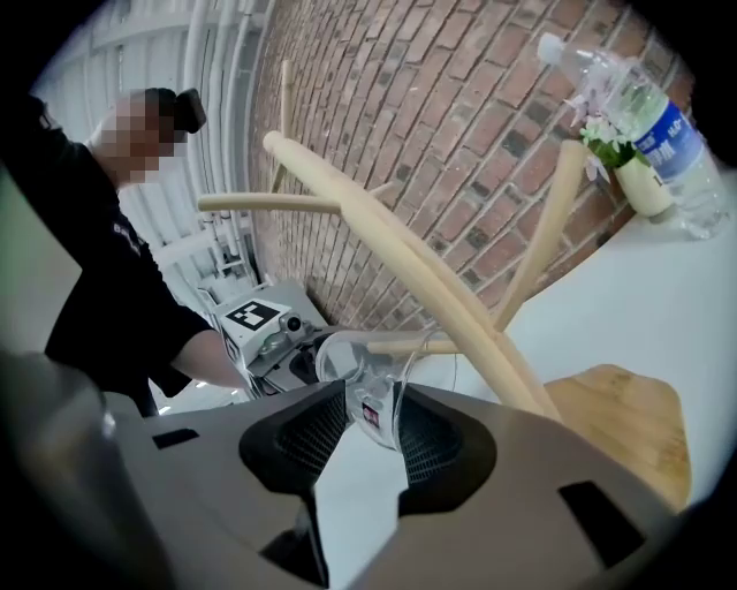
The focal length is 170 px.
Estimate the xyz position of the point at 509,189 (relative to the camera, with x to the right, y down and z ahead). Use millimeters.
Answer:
(261, -196, 241)

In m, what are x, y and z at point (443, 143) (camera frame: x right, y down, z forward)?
(0.157, -0.315, 0.278)

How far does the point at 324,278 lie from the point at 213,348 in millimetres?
686

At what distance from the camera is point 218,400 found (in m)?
3.683

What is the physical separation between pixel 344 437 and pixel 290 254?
1.055 meters

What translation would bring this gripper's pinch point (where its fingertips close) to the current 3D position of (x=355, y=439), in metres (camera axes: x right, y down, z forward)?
(-0.025, 0.298, 0.248)

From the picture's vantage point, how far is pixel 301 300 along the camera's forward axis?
96.0 cm

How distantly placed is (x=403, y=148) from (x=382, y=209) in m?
0.410

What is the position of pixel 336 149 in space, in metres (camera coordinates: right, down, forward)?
(-0.102, -0.475, 0.466)

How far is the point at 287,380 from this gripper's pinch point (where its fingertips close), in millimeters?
87

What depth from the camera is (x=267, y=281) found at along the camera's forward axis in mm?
1501

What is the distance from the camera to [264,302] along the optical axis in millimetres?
220

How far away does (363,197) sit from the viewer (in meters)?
0.081

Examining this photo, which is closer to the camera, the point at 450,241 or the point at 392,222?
the point at 392,222

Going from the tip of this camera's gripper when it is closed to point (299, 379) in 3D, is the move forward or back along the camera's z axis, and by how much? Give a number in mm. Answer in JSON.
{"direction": "forward", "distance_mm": 44}

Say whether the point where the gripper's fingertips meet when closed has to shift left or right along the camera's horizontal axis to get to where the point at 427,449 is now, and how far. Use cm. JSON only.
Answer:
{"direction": "right", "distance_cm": 3.7}

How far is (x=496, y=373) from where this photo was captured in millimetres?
59

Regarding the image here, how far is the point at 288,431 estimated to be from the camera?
56mm

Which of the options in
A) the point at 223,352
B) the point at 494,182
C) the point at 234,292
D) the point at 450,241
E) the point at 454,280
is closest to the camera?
the point at 454,280

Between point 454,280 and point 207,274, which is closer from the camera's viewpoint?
point 454,280

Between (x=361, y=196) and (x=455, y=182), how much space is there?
1.131 feet

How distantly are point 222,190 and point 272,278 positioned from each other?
0.987 m

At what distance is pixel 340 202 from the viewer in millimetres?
82

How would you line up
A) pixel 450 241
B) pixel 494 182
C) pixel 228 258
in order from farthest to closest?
pixel 228 258
pixel 450 241
pixel 494 182

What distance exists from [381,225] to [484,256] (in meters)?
0.357

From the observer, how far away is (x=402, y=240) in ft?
0.236
